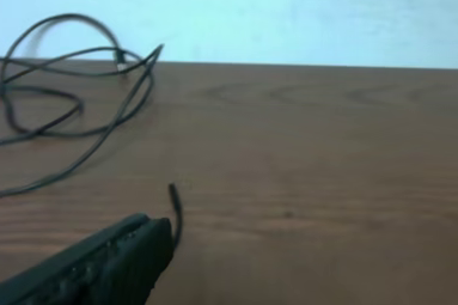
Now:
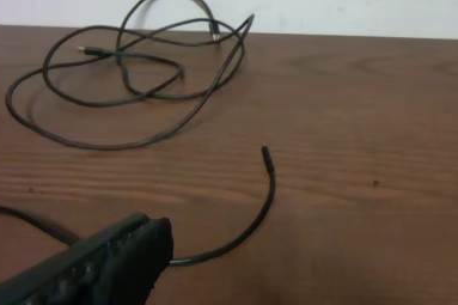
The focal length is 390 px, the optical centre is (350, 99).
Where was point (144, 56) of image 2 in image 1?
[34, 89]
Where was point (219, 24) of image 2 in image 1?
[125, 53]
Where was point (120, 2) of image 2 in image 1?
[7, 30]
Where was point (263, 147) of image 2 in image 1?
[171, 184]
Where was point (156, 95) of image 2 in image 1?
[47, 132]
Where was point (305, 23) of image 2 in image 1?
[220, 52]
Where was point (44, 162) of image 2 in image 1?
out of view
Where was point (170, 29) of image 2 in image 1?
[67, 58]
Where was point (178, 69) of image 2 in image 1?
[76, 103]
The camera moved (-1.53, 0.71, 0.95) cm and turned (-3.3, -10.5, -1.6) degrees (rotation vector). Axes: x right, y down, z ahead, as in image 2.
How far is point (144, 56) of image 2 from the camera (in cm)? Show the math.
In image 1: (34, 89)
Lens distortion: small
Corrected for the turn = (34, 89) rotated by (3.3, 10.5, 1.6) degrees = (138, 62)
Parallax in x = 138 − 144 = -6 px, too small to triangulate
Depth ≈ 51.7 cm
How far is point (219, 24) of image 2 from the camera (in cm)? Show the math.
In image 1: (125, 53)
Lens distortion: small
Corrected for the turn = (125, 53) rotated by (3.3, 10.5, 1.6) degrees = (212, 30)
Parallax in x = 212 − 219 = -7 px, too small to triangulate
Depth ≈ 58.3 cm
